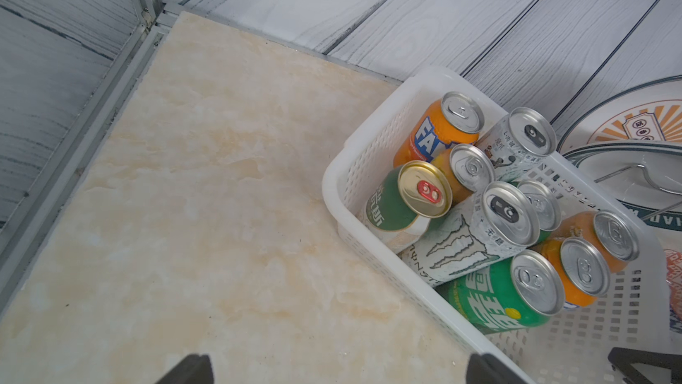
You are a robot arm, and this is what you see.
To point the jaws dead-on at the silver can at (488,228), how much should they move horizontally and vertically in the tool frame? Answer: You'd move 12.7 centimeters right and 3.1 centimeters down.
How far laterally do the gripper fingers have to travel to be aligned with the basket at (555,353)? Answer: 23.6 centimeters right, more or less.
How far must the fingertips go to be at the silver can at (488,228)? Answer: The gap is 18.2 centimeters.
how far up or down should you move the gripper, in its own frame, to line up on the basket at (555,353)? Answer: It's 17.7 centimeters down in the gripper's frame.
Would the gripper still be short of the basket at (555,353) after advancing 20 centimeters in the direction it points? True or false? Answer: False
